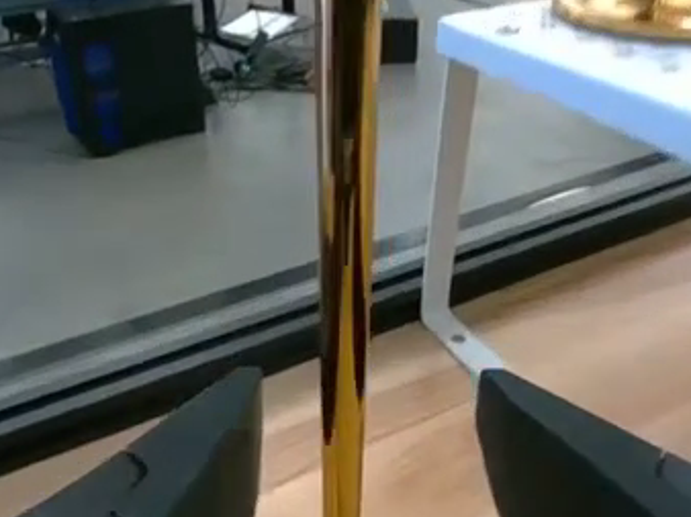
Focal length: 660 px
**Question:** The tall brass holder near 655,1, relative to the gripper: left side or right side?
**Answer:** Right, judging by the image.

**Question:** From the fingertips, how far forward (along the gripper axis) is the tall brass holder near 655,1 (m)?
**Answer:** 0.132 m ahead.

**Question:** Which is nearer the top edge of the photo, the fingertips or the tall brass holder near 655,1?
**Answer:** The tall brass holder near 655,1 is closer to the top edge than the fingertips.

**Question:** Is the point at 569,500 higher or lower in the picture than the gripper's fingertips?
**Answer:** The point at 569,500 is lower in the picture.

